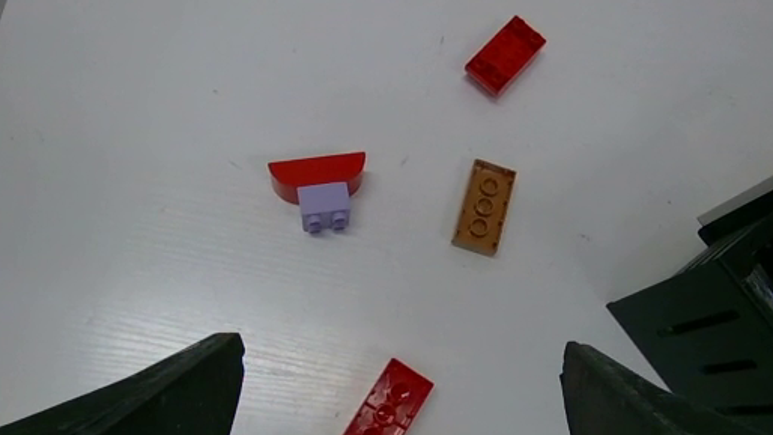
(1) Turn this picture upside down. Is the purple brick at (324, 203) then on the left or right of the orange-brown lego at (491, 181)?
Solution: right
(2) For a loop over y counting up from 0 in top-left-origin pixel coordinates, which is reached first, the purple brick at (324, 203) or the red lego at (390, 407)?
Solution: the purple brick
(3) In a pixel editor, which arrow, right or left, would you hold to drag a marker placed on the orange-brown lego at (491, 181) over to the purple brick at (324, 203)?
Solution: left
